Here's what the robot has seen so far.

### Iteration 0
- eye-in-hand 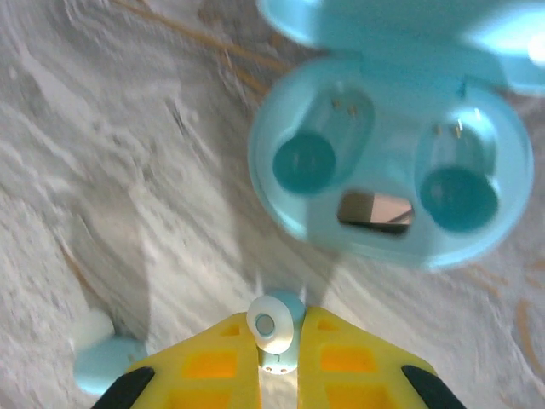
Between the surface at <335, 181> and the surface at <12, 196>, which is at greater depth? the surface at <12, 196>

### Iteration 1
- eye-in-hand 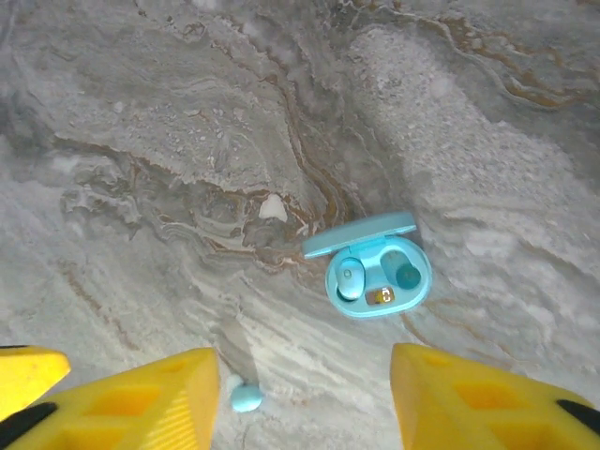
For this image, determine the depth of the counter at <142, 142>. 0.303 m
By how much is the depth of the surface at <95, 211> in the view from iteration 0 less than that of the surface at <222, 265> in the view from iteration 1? 0.166 m
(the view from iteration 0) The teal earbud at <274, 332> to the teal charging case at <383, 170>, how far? 0.046 m

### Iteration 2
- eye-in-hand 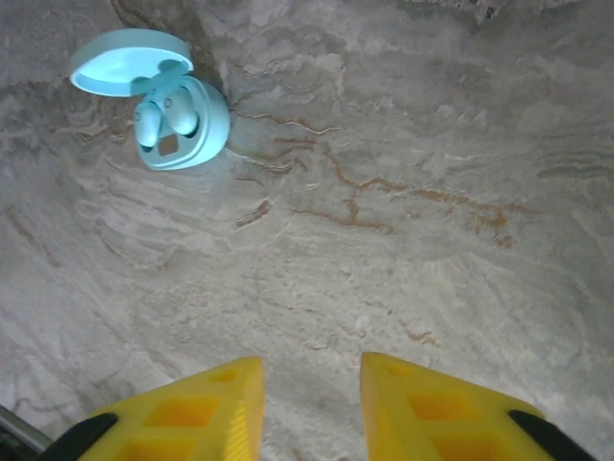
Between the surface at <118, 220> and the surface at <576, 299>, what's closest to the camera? the surface at <576, 299>

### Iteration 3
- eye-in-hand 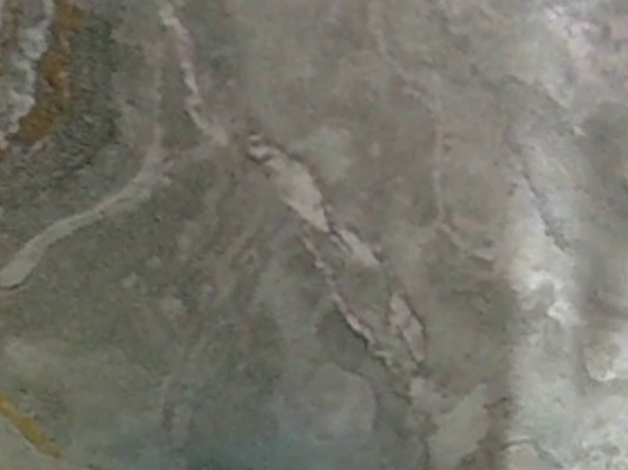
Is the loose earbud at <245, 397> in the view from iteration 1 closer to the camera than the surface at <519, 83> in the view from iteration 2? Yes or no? no
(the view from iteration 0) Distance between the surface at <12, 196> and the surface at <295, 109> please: 0.091 m
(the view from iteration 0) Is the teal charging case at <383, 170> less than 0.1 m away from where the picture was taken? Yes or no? yes
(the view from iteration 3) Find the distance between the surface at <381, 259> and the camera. 0.088 m
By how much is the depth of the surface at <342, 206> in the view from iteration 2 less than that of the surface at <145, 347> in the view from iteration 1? 0.140 m
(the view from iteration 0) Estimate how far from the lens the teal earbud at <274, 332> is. 0.081 m
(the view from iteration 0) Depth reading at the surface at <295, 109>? 0.070 m
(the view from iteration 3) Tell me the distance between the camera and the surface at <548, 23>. 0.083 m
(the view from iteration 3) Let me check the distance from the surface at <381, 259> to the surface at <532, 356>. 0.020 m
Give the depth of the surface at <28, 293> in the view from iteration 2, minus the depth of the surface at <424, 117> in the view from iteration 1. 0.137 m
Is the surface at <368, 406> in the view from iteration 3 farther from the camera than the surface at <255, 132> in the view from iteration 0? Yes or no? yes
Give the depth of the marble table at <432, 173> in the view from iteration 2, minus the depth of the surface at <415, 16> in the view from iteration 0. 0.055 m
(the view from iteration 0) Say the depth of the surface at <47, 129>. 0.094 m
